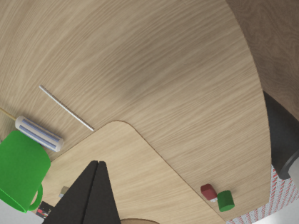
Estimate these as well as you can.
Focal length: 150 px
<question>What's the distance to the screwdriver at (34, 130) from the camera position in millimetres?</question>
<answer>~137 millimetres</answer>
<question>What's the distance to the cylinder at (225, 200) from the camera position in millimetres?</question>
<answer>~197 millimetres</answer>
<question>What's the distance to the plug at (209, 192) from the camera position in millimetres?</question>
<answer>~191 millimetres</answer>
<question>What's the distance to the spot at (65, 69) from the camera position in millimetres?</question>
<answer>~118 millimetres</answer>
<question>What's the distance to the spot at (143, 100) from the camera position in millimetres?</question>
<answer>~133 millimetres</answer>
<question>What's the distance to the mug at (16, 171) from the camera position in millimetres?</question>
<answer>~118 millimetres</answer>
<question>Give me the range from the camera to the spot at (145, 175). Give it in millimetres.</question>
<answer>~185 millimetres</answer>
